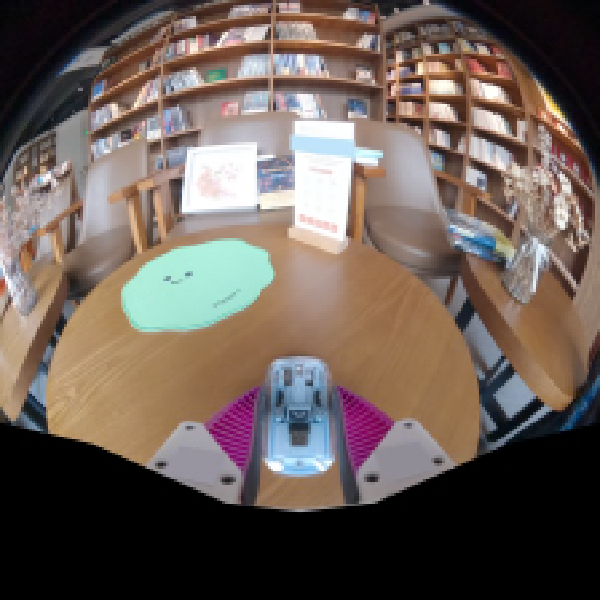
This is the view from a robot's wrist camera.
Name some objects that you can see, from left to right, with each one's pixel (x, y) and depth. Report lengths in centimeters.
- mint green placemat: [186, 287], 31.3 cm
- white framed picture: [218, 178], 79.2 cm
- brown leather chair: [271, 132], 81.1 cm
- dark book: [274, 175], 80.7 cm
- white sign with wooden base: [322, 151], 30.8 cm
- dark book: [357, 108], 139.6 cm
- brown leather chair: [405, 220], 80.0 cm

